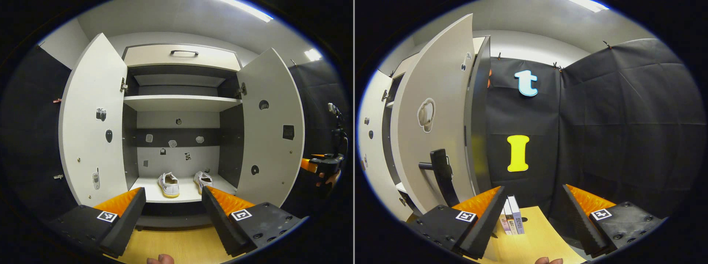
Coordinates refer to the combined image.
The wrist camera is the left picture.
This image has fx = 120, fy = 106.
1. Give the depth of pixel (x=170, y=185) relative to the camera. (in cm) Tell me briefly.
The z-distance from the camera to pixel (x=170, y=185) is 42.7 centimetres.
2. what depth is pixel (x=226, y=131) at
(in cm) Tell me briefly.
Pixel (x=226, y=131) has a depth from the camera of 57.0 centimetres.
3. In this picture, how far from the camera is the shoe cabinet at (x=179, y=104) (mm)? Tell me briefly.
The shoe cabinet at (x=179, y=104) sits 503 millimetres from the camera.
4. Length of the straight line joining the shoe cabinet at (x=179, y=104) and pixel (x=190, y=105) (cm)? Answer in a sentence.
The Euclidean distance from the shoe cabinet at (x=179, y=104) to pixel (x=190, y=105) measures 5.1 centimetres.
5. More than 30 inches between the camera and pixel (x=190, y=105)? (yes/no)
no
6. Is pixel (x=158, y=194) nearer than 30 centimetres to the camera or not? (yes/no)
no
